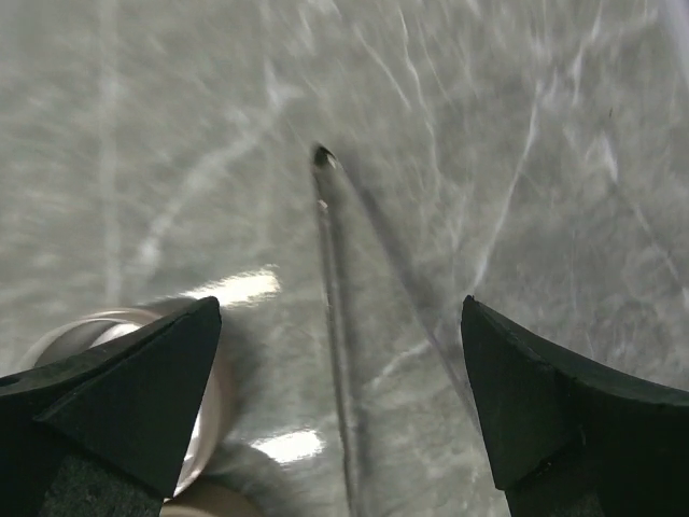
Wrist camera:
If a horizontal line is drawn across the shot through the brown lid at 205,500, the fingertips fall above it.
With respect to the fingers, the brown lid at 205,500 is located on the left.
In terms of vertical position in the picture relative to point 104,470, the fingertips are further up.
